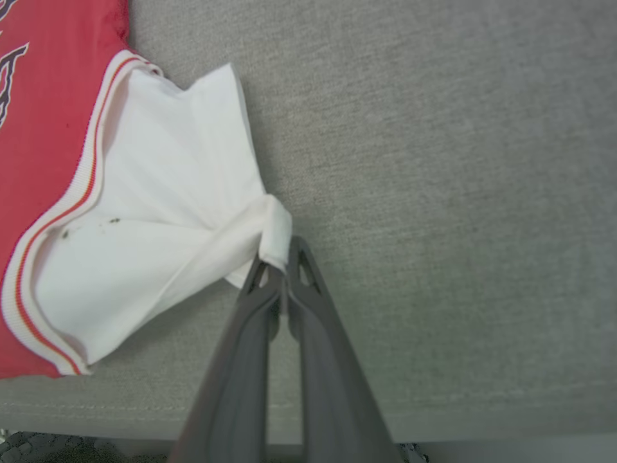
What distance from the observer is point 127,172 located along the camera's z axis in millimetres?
143

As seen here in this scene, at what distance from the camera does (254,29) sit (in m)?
0.137

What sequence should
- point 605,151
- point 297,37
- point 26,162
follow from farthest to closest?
point 26,162 → point 297,37 → point 605,151

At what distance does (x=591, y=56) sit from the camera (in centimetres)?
10.9

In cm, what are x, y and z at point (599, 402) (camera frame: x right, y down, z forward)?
(9.4, 5.5, 10.4)

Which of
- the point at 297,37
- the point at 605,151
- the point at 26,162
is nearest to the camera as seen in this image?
the point at 605,151

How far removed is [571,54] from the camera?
11.0 centimetres

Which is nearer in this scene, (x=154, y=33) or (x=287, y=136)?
(x=287, y=136)

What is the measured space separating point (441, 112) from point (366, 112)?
27 mm

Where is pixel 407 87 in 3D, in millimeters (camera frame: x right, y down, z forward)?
(37, -54, 120)

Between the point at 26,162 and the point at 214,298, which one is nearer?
the point at 214,298

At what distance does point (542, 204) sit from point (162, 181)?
14.9cm

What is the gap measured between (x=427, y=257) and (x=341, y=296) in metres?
0.033

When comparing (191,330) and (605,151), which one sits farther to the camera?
(191,330)

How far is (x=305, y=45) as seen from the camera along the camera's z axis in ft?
0.431

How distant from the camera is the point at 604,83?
0.108m

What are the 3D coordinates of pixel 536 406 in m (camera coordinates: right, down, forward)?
(0.075, 0.058, 0.108)

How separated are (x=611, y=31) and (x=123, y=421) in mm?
263

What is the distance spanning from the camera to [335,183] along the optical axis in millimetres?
122

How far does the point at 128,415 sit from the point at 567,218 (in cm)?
20.9

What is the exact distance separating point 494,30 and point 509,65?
0.049 feet

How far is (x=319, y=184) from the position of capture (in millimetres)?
123

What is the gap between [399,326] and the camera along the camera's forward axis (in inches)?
4.58
